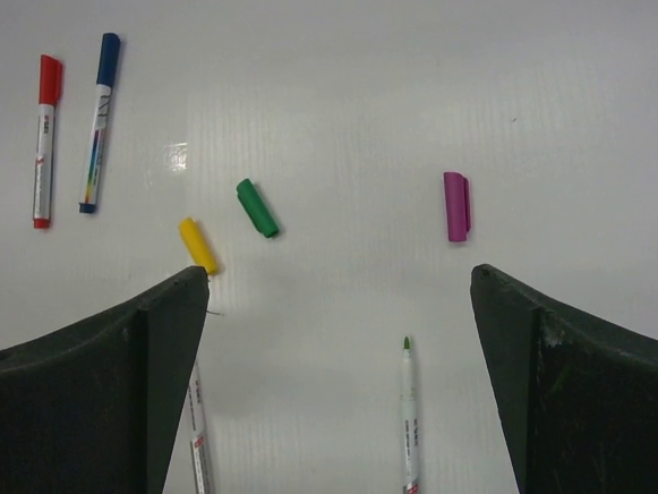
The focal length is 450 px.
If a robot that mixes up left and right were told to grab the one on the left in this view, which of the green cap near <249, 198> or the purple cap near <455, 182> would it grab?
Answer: the purple cap
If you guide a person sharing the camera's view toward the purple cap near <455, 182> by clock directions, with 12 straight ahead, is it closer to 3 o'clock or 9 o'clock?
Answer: 3 o'clock
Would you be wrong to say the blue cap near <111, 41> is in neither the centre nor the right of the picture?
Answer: no
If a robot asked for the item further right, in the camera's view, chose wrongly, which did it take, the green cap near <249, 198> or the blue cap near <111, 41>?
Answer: the blue cap
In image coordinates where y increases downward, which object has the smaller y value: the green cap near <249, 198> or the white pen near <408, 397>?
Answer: the green cap
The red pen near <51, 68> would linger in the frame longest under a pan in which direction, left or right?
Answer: left
